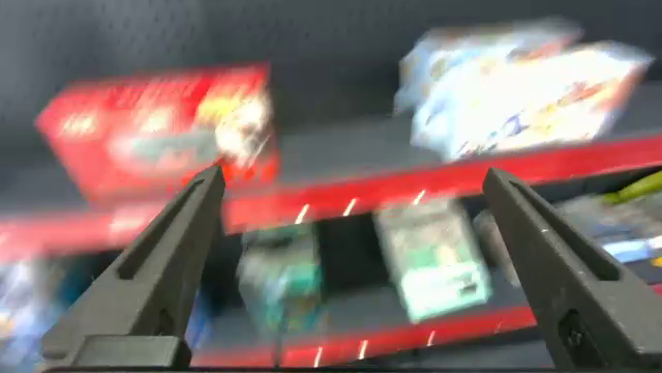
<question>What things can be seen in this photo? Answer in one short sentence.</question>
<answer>Blurry packages sit on dark shelves with red front edges, with two dark gripper fingers in front.</answer>
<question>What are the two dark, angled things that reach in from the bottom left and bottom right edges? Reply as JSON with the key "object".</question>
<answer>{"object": "gripper fingers"}</answer>
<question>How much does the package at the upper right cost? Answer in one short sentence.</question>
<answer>I can't tell its price from this photo.</answer>
<question>Can you measure the spot at column 305, row 228 to the spot at column 155, row 131? Use a full sentence.</question>
<answer>As the crow flies, the spot at column 305, row 228 to the spot at column 155, row 131 is 34.8cm.</answer>
